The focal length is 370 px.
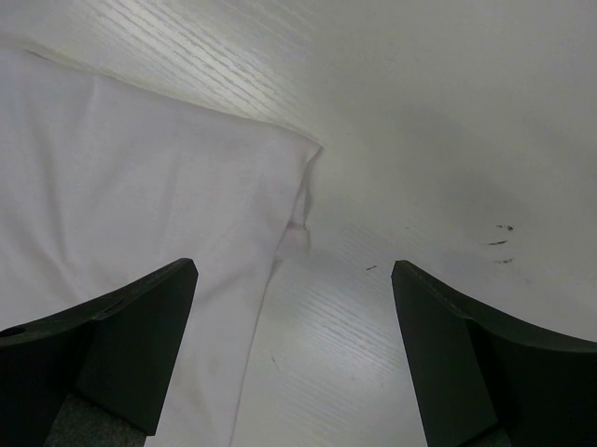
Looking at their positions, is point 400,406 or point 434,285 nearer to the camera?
point 434,285

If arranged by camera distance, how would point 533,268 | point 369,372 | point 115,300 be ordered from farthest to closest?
point 369,372 → point 533,268 → point 115,300

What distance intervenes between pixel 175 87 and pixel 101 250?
0.118m

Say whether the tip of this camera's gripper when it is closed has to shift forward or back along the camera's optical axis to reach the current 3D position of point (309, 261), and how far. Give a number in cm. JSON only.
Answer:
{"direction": "forward", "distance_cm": 8.9}

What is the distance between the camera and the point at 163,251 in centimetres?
23.9

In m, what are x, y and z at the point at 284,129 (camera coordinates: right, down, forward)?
(-0.013, -0.054, 0.216)

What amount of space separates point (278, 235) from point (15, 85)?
17.8 centimetres

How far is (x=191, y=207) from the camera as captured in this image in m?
0.230

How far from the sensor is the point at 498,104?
20.8 centimetres

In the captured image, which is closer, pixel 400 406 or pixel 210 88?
pixel 210 88

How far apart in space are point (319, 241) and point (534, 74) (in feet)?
0.513

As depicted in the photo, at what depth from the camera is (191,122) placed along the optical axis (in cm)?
21.6

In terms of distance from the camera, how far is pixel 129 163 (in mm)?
223

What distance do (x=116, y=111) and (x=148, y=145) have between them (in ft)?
0.088

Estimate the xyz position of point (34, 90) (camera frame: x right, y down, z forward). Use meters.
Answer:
(-0.161, -0.077, 0.213)

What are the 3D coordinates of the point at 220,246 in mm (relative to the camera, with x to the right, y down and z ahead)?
(-56, 16, 236)

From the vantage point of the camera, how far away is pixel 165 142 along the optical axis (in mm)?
220

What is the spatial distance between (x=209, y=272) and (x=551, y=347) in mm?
209

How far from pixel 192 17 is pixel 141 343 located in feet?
0.584

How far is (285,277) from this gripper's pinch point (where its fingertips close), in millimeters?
95

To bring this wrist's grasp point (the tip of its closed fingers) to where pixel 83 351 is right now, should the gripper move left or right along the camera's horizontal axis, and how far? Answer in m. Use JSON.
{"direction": "left", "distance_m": 0.041}

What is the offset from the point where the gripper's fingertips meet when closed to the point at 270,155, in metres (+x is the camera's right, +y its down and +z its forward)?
(-0.016, -0.059, 0.071)

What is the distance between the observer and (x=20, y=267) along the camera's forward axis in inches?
9.66

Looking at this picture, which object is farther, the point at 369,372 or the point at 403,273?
the point at 369,372

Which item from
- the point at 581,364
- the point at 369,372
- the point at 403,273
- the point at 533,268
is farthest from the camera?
the point at 369,372

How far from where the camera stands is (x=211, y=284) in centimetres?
24.4

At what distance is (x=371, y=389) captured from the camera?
0.866 feet
